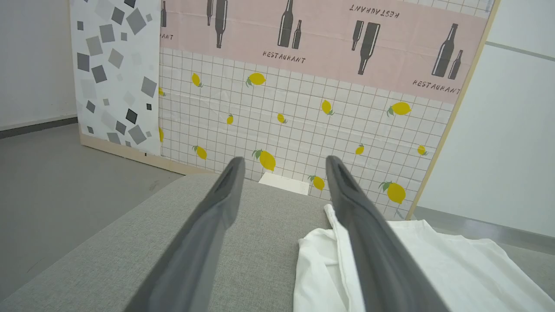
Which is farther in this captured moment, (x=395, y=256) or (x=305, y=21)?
(x=305, y=21)

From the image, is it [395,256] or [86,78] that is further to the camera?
[86,78]

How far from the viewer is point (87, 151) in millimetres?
1248

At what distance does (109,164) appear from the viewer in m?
1.159

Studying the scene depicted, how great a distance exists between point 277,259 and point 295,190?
2.079 ft

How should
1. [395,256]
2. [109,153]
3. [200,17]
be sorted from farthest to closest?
[109,153]
[200,17]
[395,256]

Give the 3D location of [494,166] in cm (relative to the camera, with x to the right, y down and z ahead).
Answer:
(105.9, 9.1, 97.8)

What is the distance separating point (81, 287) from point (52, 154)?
4.644 feet

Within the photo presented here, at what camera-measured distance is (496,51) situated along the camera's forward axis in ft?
2.793

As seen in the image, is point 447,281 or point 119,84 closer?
point 447,281

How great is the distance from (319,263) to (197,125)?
0.924m

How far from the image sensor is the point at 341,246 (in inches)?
12.95

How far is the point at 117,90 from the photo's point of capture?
42.66 inches

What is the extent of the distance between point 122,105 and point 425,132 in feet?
4.747

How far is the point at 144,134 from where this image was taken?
44.93 inches

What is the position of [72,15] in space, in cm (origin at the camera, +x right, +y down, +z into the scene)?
(-99.3, -64.8, 97.9)

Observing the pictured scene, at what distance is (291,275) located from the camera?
0.931 ft

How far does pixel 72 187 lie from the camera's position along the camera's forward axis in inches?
37.18

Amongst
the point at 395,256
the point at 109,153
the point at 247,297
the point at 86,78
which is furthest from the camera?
the point at 109,153

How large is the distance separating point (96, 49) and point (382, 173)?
4.886ft

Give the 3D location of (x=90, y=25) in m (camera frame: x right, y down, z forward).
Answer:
(-0.897, -0.592, 0.986)

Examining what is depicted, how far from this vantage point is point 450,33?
73.2cm

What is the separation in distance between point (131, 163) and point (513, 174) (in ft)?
6.558
